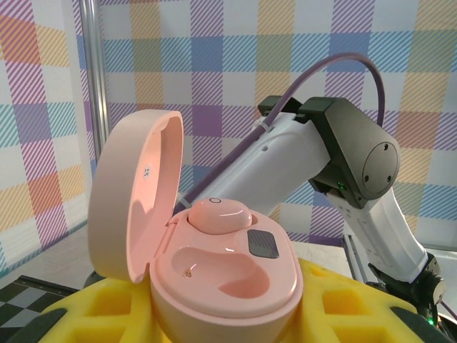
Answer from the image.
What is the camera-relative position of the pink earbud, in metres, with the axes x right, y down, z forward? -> (-0.003, 0.014, 0.087)
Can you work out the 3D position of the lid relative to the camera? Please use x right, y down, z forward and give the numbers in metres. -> (-0.018, 0.000, 0.056)
